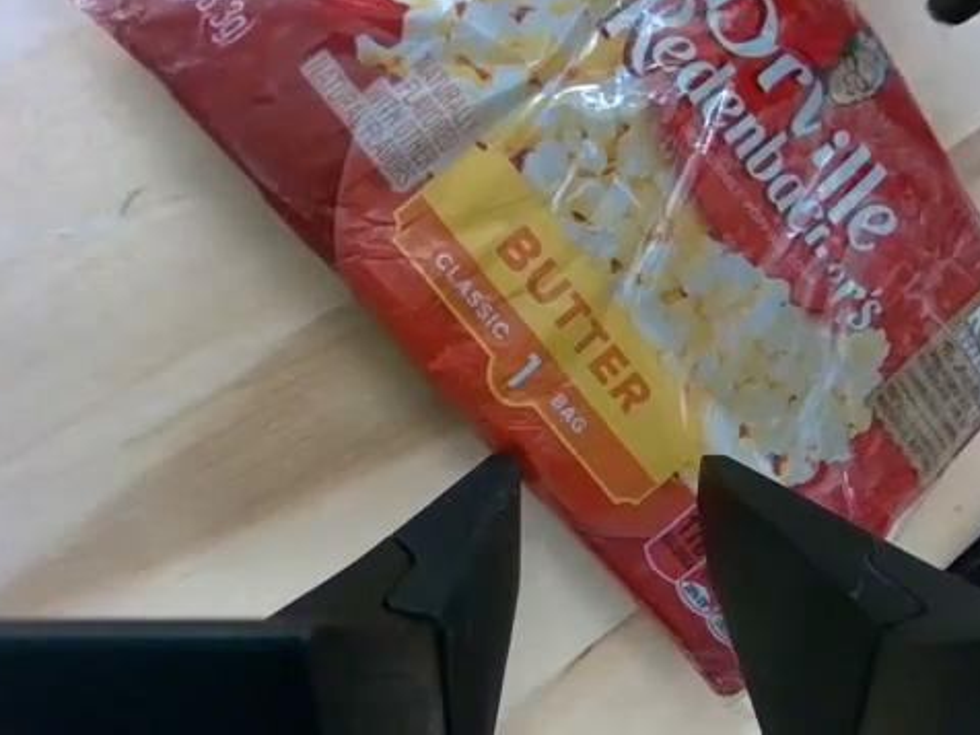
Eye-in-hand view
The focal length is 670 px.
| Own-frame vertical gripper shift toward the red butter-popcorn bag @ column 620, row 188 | up |
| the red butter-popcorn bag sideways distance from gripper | 2mm to the right |
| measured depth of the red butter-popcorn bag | 110mm |
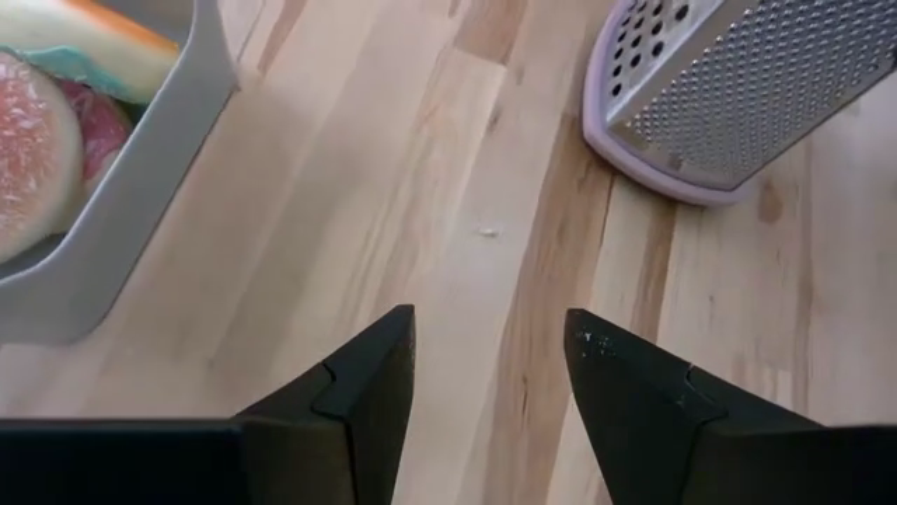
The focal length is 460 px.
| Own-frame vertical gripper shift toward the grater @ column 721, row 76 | up |
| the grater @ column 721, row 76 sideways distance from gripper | 126mm to the right |
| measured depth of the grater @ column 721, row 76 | 229mm |
